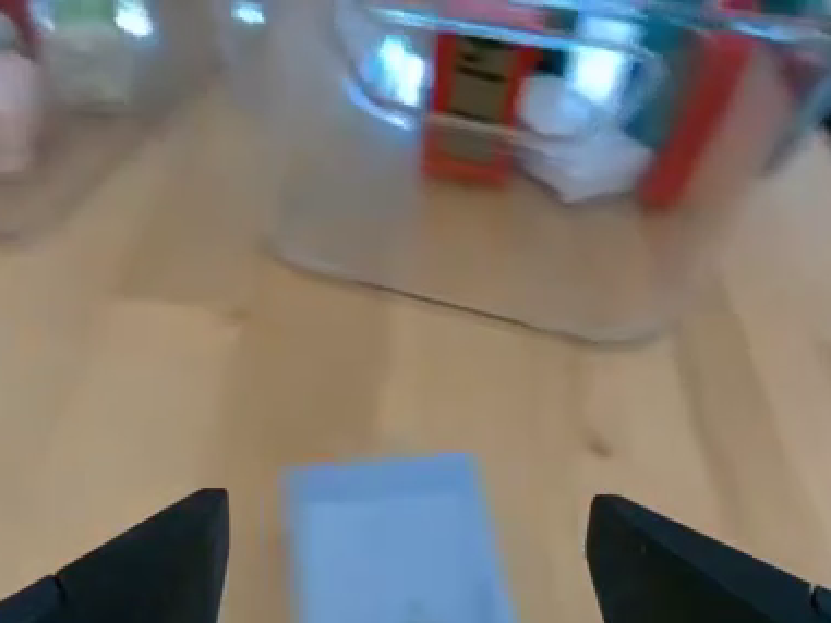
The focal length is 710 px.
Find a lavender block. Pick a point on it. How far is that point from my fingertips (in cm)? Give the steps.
Where the fingertips would meet: pixel (405, 522), depth ≈ 11.0 cm
Lavender block: pixel (404, 600), depth ≈ 14.9 cm
Ahead = object depth − fingertip depth = 14.9 − 11.0 = 3.9 cm
Right of the fingertips ≈ 0.3 cm
Down from the fingertips ≈ 2.3 cm
Total distance = √(ahead² + right² + down²) = √(3.9² + 0.3² + 2.3²) = 4.5 cm
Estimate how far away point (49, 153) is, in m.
0.299
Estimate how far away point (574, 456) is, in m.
0.206
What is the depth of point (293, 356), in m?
0.228
